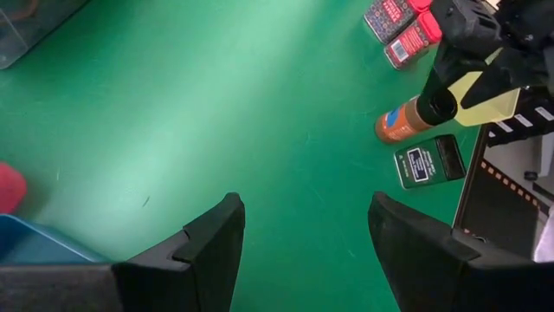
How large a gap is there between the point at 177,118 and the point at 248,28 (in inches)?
6.53

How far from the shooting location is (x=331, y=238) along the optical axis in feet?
1.179

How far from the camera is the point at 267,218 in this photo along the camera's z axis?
0.340 metres

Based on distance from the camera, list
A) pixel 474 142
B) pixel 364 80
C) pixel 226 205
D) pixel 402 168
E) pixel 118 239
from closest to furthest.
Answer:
pixel 226 205
pixel 118 239
pixel 402 168
pixel 364 80
pixel 474 142

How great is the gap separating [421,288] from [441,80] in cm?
27.6

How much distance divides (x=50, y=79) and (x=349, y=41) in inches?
15.72

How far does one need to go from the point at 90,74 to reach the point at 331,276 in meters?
0.370

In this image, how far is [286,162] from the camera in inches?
14.31

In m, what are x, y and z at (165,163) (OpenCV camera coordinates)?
(-0.129, 0.005, 0.318)

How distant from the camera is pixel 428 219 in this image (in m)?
0.079

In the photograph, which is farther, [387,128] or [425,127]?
[387,128]

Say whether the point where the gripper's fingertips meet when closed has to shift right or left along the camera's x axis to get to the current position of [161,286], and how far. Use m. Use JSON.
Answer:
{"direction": "left", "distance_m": 0.030}

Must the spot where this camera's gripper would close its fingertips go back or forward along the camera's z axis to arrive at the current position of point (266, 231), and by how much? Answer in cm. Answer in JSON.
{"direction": "forward", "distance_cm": 22.6}

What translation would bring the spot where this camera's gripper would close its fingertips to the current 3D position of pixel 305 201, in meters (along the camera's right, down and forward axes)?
(0.024, 0.036, 0.251)

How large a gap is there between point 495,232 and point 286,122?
1653mm

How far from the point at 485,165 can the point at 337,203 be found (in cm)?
161.1

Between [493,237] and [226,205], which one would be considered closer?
[226,205]

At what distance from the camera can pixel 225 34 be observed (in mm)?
377

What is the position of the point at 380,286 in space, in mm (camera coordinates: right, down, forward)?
(132, 167, 365)

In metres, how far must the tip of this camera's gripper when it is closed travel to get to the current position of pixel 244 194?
0.235

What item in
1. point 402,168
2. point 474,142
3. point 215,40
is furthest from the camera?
point 474,142

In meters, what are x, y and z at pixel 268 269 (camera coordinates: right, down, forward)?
(-0.013, 0.130, 0.327)

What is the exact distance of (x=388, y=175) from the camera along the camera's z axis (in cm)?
40.8

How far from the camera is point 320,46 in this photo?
0.423m

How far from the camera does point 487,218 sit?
148.8cm

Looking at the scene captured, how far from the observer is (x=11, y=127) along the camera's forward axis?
11.01 inches
